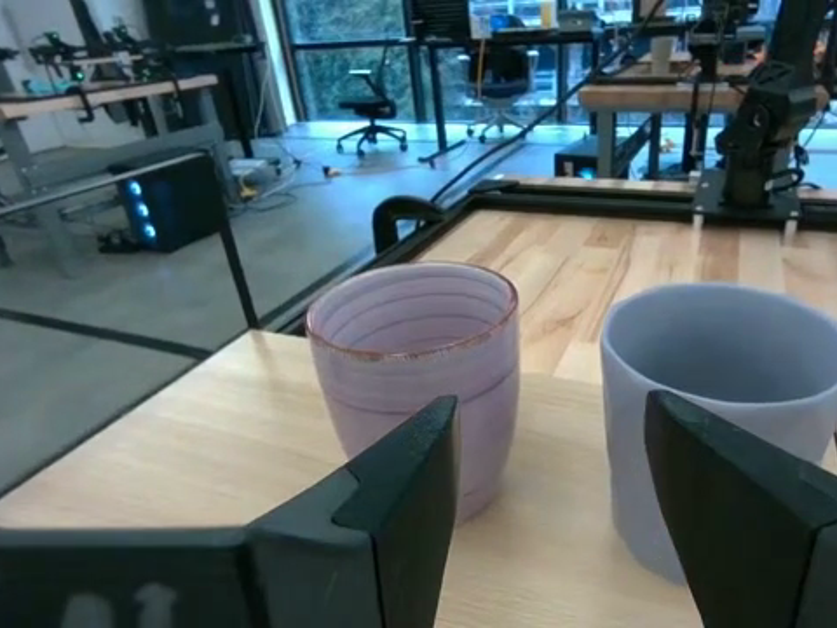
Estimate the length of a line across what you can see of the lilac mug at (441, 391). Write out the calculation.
Real span: about 7.9 cm
Edge pixels: (323, 391), (518, 391)
Apparent span = 518 - 323 = 195 px
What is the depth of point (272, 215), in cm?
368.7
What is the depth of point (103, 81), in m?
3.113
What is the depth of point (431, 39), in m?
4.282
